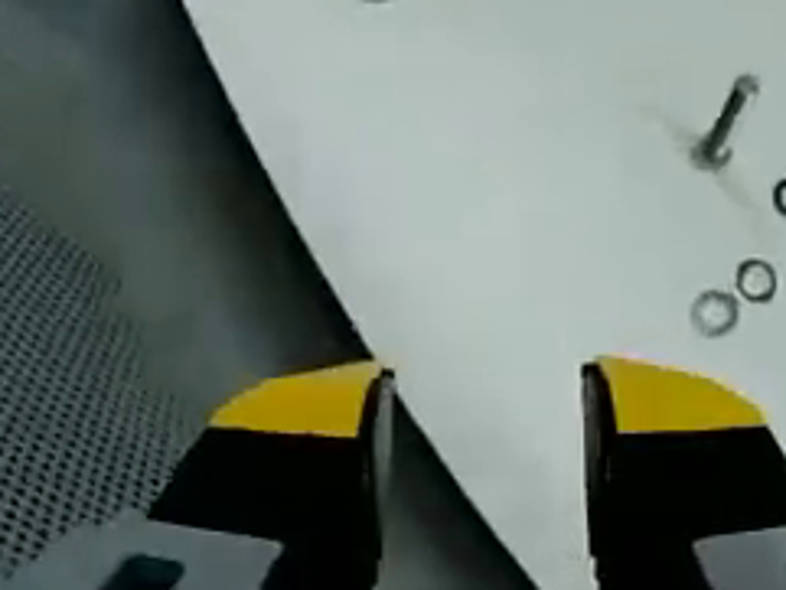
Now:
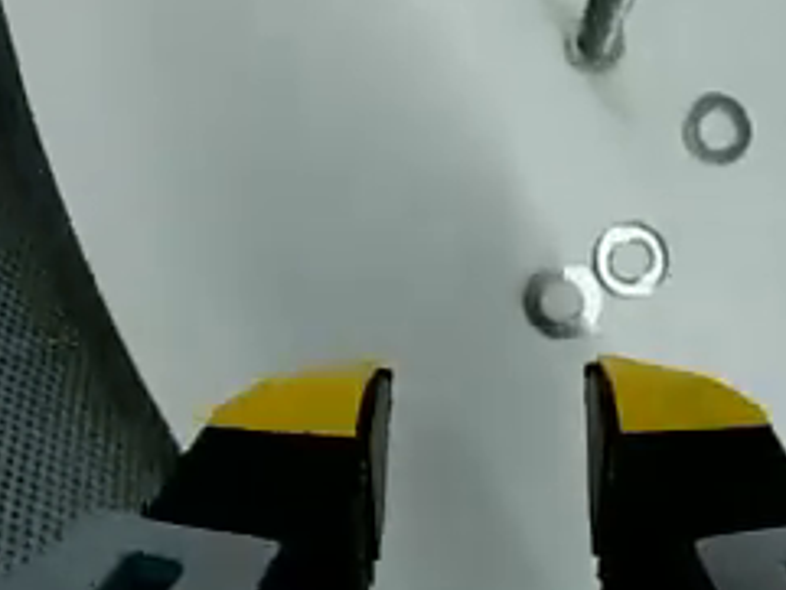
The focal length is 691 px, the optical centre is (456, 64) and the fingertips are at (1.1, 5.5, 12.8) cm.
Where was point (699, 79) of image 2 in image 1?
[780, 168]
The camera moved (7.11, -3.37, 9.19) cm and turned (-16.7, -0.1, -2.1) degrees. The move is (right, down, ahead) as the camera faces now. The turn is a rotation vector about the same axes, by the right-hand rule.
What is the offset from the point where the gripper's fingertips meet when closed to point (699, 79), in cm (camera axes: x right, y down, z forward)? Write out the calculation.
Match in image 1: (780, 168)
Lens distortion: too large to triangulate
Estimated depth ≈ 18.4 cm
Right of the camera ≈ 6.8 cm
Down from the camera ≈ 0.4 cm
Offset = (right, down, depth) - fingertips = (6.8, 0.4, 18.4) - (1.1, 5.5, 12.8) = (5.7, -5.1, 5.6) cm
Would closing now pinch that exact spot? no
